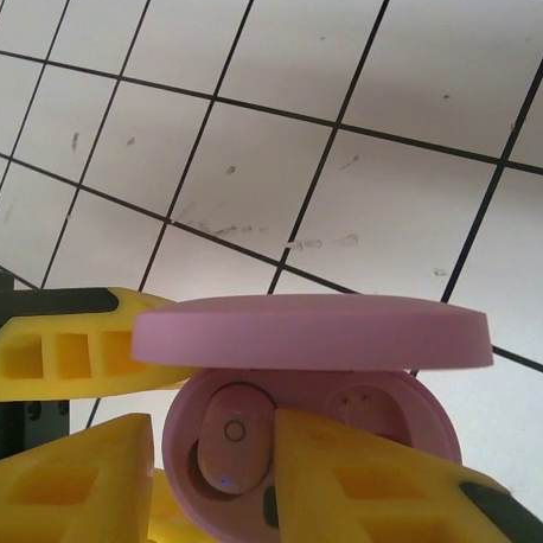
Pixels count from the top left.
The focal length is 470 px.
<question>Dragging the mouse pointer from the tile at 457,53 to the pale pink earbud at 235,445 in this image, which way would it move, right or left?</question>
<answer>Left</answer>
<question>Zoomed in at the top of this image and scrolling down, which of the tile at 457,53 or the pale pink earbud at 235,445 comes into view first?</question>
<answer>The tile</answer>
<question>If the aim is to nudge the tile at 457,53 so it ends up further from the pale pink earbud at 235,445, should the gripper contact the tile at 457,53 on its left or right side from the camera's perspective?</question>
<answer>Left</answer>
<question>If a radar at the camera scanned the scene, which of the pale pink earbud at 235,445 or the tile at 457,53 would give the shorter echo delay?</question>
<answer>The pale pink earbud</answer>
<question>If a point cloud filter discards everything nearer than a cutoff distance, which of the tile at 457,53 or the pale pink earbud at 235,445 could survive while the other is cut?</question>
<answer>The tile</answer>
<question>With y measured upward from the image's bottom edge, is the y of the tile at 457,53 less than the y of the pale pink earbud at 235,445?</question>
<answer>No</answer>
